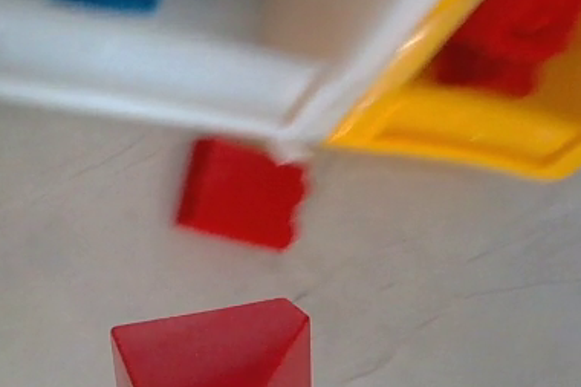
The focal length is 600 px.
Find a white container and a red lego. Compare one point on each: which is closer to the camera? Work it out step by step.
White container: at (271, 60), depth: about 16.3 cm
Red lego: at (240, 196), depth: about 19.8 cm
Depths: 16.3 < 19.8
Closer to the camera: white container
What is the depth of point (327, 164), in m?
0.230
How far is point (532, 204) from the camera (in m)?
0.282
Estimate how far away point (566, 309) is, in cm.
30.4
